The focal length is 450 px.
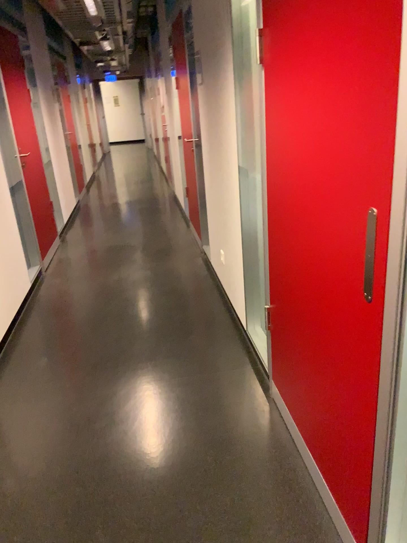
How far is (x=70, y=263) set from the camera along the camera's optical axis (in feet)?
14.6

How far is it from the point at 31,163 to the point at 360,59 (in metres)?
3.80

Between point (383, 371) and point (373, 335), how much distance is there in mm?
87

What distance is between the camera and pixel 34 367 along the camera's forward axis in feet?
8.81

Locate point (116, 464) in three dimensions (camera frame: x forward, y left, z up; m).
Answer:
(1.89, 0.36, -0.83)

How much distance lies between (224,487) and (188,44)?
10.7 feet

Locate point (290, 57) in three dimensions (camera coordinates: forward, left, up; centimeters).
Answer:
(140, -27, 65)

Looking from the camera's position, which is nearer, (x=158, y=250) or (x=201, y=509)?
(x=201, y=509)

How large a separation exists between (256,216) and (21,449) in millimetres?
1546

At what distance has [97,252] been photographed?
4707 millimetres

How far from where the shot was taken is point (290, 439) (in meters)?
1.92

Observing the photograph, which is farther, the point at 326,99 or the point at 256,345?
the point at 256,345

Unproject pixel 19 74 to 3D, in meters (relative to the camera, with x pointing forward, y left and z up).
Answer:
(4.05, 1.65, 1.72)

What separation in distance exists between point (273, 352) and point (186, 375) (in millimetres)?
611

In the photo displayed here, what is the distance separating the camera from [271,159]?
1740 millimetres

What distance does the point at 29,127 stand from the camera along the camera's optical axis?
416 centimetres

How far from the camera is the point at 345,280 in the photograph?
122 centimetres

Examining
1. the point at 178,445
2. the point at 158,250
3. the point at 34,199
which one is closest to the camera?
the point at 178,445

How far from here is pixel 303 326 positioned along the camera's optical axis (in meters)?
1.63

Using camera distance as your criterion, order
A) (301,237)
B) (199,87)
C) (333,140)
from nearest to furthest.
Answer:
(333,140)
(301,237)
(199,87)

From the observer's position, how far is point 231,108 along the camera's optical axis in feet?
8.07

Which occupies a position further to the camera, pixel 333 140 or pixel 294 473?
pixel 294 473

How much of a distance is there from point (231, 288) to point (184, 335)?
0.43 meters
